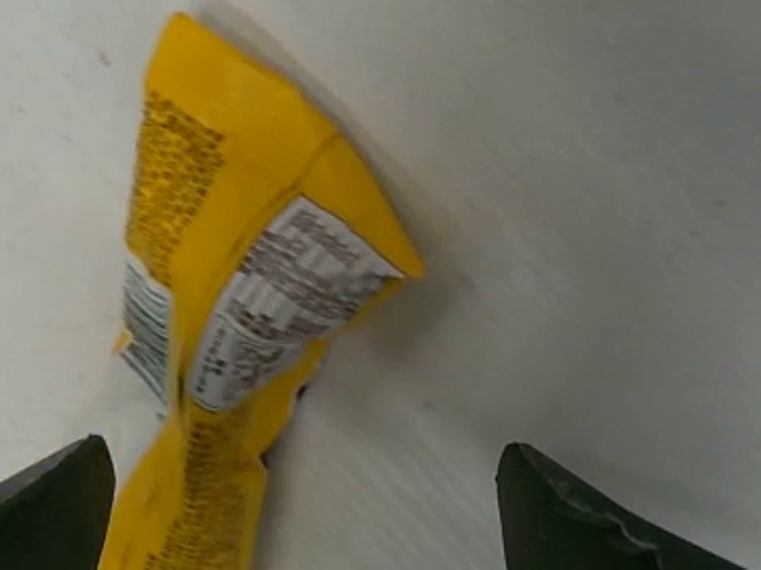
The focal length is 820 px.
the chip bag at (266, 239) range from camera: 0.14 m
